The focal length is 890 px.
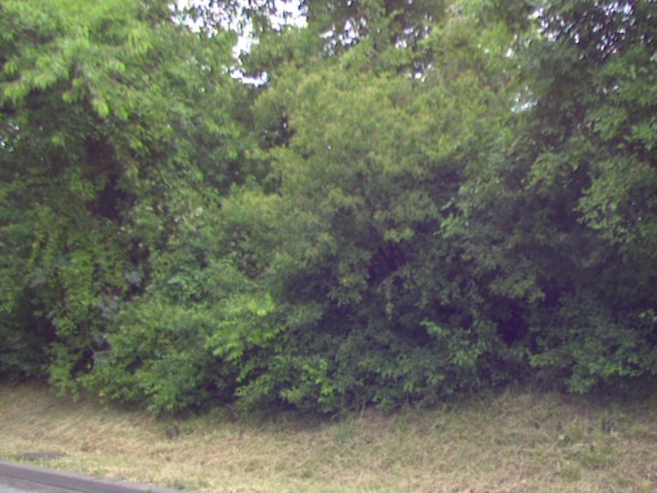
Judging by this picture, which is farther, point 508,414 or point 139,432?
point 139,432

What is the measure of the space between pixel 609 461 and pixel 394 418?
2.71 metres

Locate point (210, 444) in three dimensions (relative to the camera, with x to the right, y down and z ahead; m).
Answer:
(-1.42, 2.32, 10.67)

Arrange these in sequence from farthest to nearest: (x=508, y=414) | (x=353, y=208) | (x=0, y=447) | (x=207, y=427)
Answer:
(x=0, y=447) → (x=207, y=427) → (x=353, y=208) → (x=508, y=414)

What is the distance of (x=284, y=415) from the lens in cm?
1043

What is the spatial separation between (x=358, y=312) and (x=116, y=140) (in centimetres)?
444

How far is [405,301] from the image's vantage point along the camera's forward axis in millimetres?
9600

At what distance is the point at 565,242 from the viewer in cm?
809

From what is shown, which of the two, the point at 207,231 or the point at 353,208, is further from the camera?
the point at 207,231

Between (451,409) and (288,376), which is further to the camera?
(288,376)

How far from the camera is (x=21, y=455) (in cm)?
1130

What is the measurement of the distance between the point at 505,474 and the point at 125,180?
778 centimetres

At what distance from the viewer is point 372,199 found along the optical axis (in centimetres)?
889

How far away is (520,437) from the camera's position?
805 cm

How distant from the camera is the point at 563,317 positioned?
8.57 meters

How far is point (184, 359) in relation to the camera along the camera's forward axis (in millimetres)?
10964

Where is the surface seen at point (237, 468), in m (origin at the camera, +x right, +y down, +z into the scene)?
(-0.99, 2.34, 9.62)

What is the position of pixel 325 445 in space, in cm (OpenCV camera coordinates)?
(-3, 204, 934)

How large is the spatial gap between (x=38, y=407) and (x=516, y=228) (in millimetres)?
9809

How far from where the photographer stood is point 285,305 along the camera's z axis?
433 inches

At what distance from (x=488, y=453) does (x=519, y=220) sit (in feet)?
7.36

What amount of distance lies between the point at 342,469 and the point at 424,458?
35.1 inches

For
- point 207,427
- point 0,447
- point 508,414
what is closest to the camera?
point 508,414
